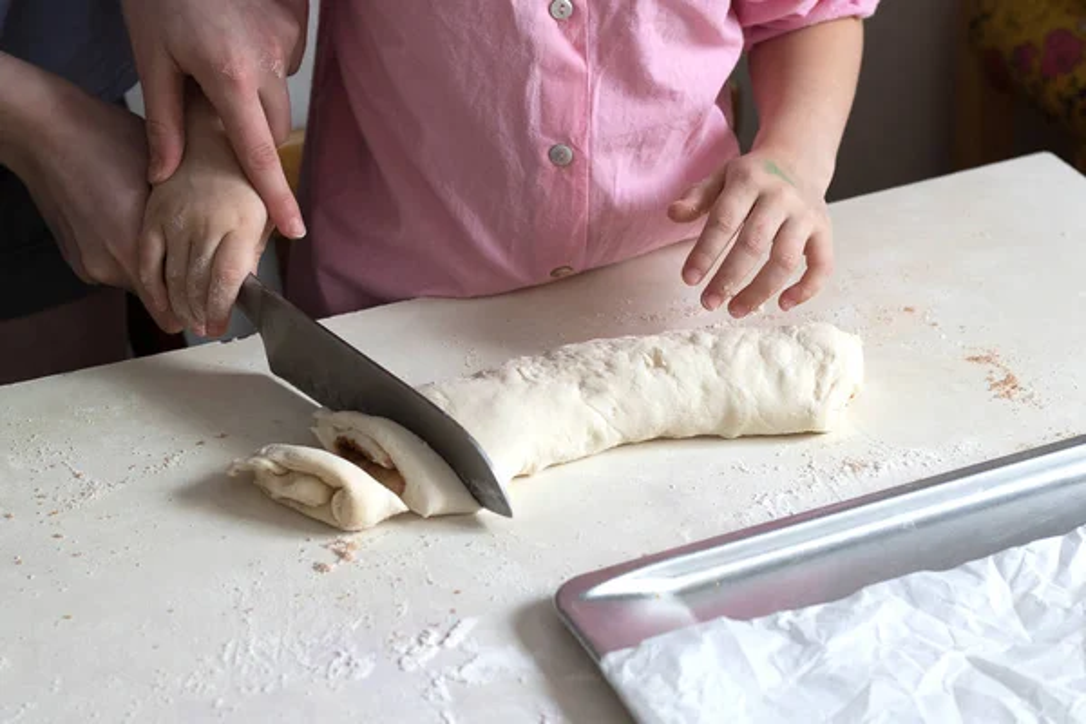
Give your best guess for how wide the dough roll at (587, 411) is. Reply in plain English. -> Somewhere near 57 millimeters.
Quick question, how long is the dough roll at (587, 411)? Reply in plain English. -> That's around 326 millimeters.
